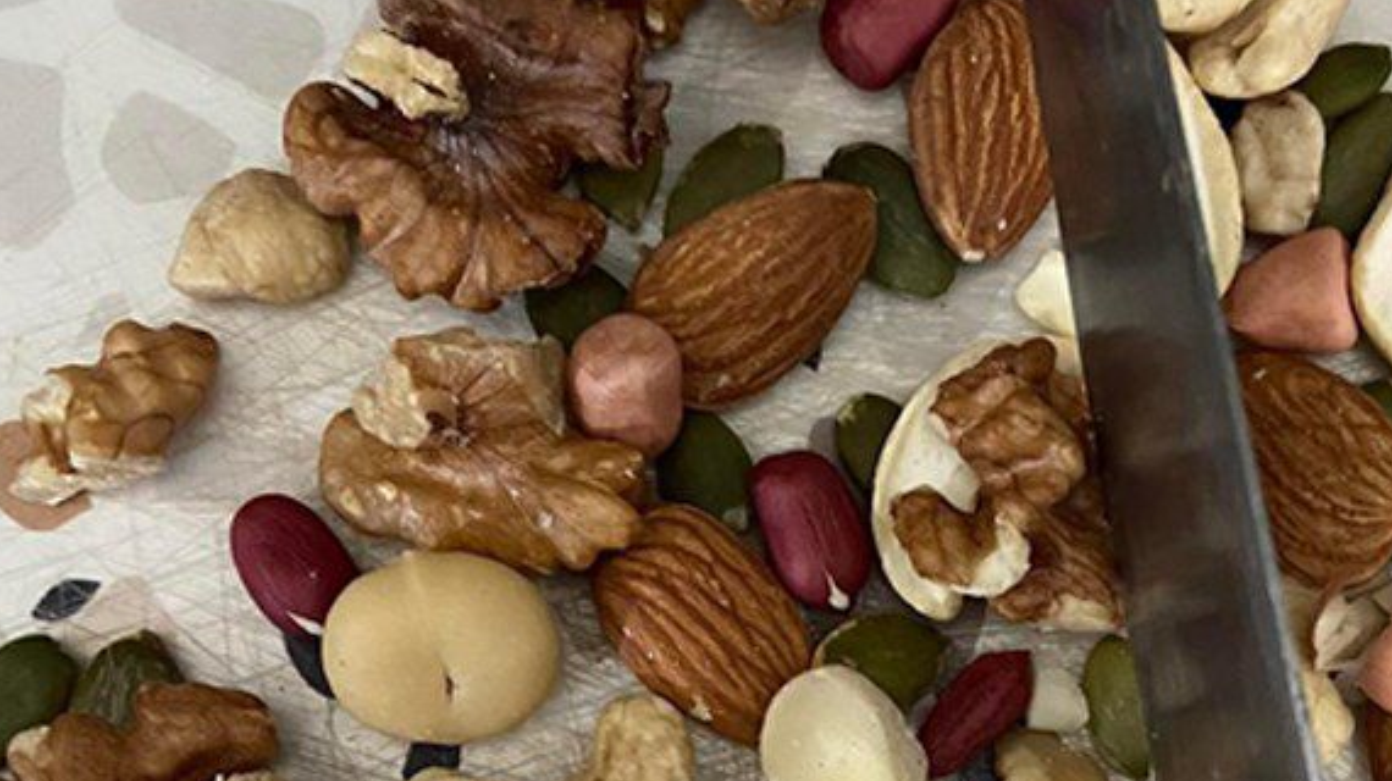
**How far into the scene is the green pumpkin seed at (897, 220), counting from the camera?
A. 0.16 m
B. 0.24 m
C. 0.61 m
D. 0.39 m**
B

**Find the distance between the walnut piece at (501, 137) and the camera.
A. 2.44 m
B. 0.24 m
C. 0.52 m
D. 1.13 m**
B

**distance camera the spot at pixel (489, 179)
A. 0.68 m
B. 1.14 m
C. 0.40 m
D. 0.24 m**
D

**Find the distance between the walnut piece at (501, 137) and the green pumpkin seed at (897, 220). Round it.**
0.03 m

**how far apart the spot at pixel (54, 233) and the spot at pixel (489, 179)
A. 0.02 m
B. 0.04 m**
B

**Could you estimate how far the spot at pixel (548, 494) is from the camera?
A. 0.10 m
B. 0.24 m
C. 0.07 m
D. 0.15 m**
B

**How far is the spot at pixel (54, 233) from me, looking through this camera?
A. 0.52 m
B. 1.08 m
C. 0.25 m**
C

